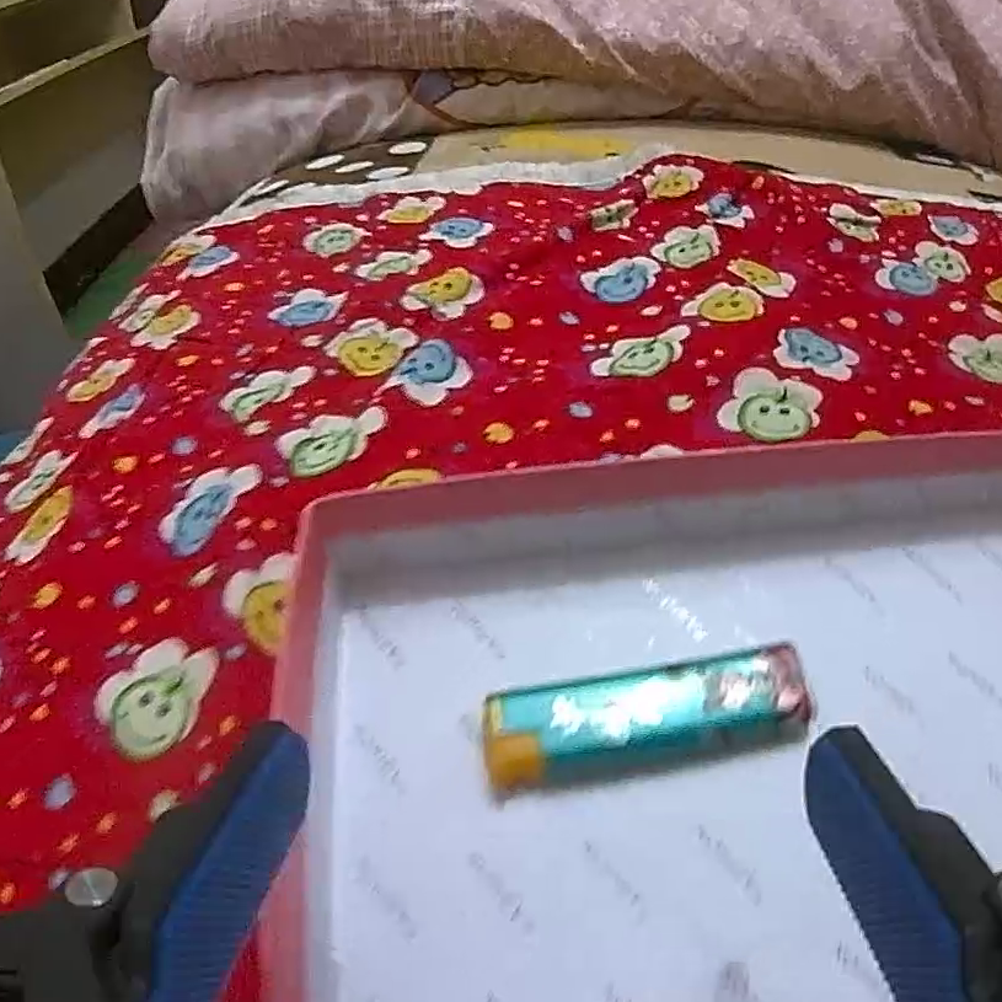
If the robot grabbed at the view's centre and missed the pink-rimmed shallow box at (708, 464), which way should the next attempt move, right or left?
Right

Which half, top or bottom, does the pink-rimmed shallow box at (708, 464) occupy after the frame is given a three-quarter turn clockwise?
Top

